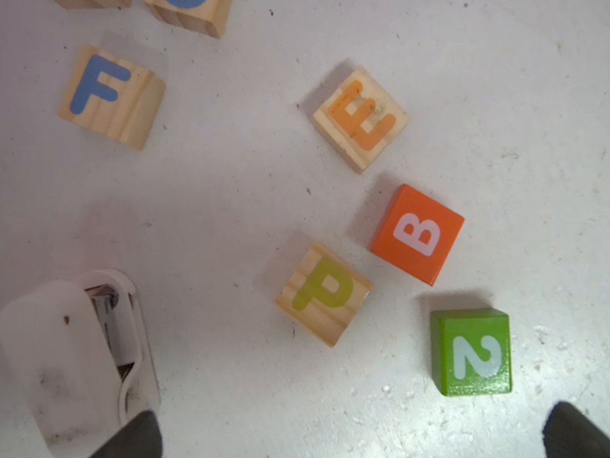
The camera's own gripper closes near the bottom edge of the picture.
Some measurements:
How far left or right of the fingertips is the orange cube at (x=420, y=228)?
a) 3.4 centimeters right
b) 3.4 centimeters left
a
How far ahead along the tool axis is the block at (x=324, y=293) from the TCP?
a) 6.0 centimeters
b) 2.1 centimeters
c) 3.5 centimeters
a
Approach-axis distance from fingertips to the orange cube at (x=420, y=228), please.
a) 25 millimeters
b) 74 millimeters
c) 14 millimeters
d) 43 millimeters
b
